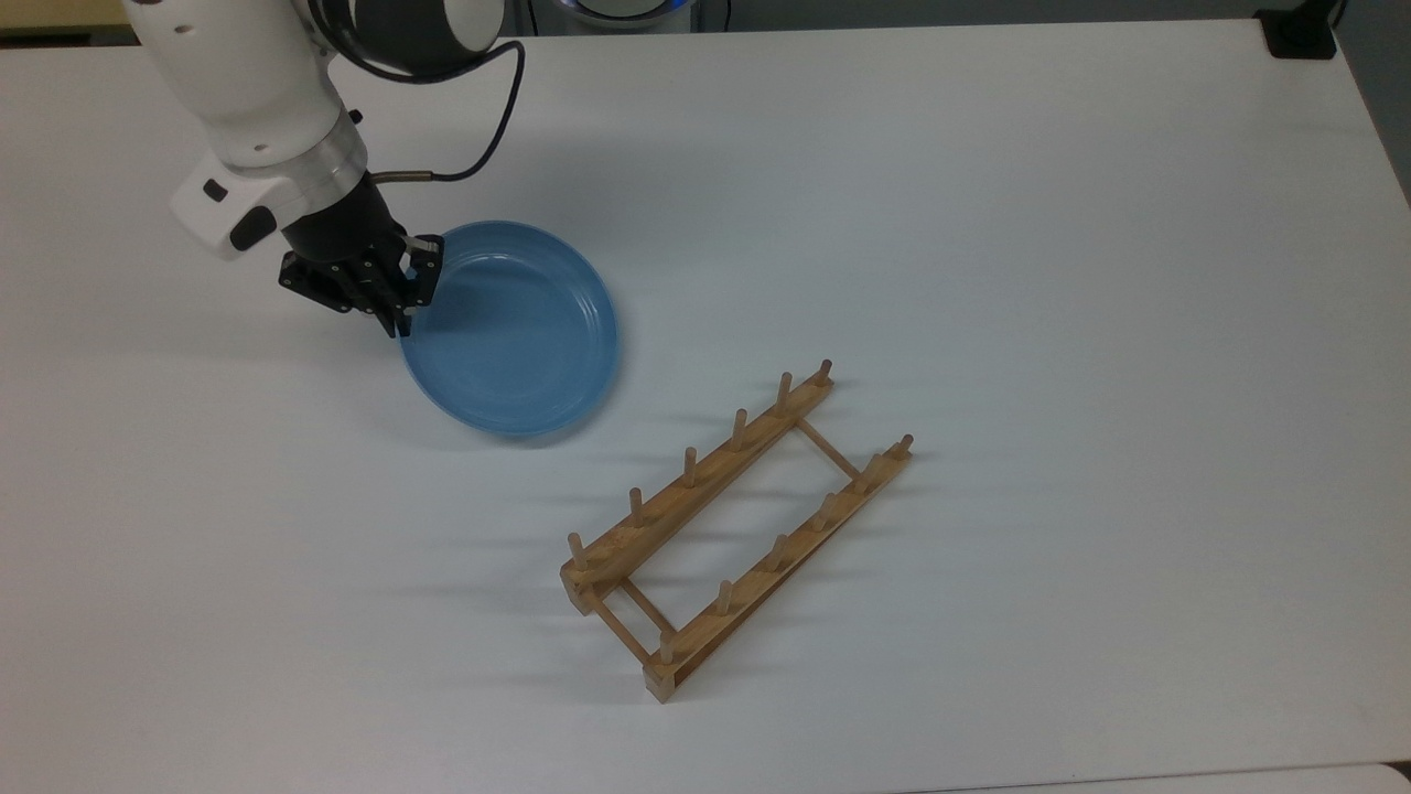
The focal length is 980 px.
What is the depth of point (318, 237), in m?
0.69
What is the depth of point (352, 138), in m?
0.66
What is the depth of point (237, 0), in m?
0.54
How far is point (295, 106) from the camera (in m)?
0.60
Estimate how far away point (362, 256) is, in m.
0.74
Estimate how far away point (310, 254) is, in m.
0.70
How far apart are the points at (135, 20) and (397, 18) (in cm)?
13.8
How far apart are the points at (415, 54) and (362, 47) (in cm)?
4.5
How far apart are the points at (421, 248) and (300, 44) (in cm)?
19.2
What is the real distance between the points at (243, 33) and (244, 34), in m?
0.001
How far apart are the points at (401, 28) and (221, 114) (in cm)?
11.9
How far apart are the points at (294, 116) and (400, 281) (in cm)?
20.6
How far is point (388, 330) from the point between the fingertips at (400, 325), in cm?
1.6
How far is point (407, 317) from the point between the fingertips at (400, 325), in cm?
2.5
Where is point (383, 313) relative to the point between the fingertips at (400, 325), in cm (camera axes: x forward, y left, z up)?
-3.0, 0.5, 0.8
